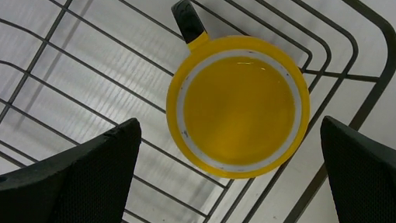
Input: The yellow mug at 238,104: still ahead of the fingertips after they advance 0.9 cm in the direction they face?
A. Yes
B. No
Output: A.
